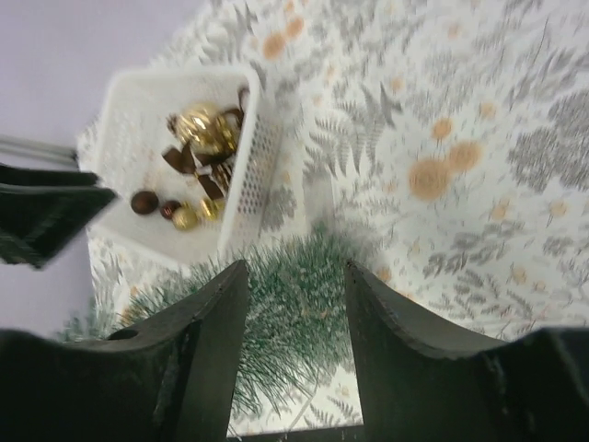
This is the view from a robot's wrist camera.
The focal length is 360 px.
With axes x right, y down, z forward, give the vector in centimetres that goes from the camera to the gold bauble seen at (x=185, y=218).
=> (-17.7, -1.0, 56.6)
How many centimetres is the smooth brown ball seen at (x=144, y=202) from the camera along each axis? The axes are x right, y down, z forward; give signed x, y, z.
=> (-26.6, -3.9, 62.0)
